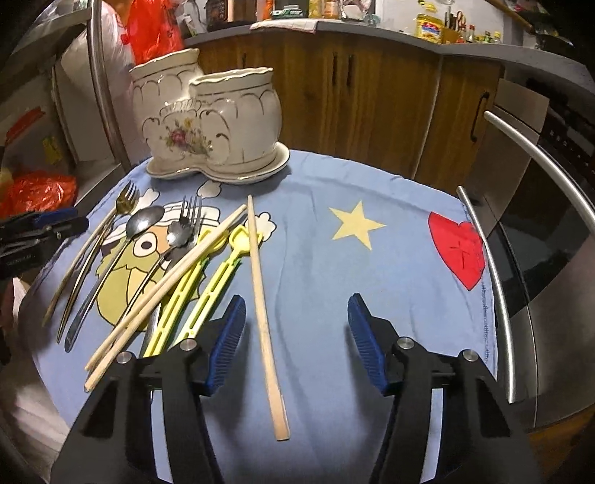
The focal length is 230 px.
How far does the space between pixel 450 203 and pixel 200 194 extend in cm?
28.6

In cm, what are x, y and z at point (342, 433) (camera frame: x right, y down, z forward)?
(2.6, 10.1, 9.0)

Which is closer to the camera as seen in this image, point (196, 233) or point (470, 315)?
point (470, 315)

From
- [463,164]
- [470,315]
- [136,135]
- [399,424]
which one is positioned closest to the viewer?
[399,424]

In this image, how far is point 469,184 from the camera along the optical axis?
46.0 cm

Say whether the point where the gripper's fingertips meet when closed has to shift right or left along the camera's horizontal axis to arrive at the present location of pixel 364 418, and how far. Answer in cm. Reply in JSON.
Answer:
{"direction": "right", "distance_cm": 3.7}

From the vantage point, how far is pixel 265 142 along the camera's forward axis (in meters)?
0.202

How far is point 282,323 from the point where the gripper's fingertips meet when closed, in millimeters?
17

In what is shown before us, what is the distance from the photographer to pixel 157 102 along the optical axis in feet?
0.531

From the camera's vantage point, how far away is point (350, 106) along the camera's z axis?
0.842m

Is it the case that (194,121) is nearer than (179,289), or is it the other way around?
(179,289)

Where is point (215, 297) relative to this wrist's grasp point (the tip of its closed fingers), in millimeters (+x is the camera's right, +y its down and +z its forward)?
(-54, -2, 13)

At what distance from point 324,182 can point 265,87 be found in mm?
113

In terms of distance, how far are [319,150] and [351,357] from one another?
3.527 feet

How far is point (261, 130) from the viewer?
18.8 centimetres

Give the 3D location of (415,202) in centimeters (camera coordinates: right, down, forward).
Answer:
(12.7, -4.4, 21.5)

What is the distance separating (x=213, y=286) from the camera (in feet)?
0.487

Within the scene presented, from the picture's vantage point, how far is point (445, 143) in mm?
614

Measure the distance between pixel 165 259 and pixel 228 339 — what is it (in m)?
0.117

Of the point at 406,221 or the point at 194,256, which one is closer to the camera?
the point at 194,256

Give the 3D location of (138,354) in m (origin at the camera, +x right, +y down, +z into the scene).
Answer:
(-0.106, 0.074, 0.115)

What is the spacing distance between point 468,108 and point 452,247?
0.580 metres

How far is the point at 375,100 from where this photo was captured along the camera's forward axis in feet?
2.584

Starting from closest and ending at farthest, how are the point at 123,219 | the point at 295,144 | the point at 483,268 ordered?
the point at 483,268, the point at 123,219, the point at 295,144

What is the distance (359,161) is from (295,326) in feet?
3.470

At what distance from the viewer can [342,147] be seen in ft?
3.303

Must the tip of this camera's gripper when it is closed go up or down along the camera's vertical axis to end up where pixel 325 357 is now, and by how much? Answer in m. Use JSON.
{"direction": "down", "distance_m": 0.030}
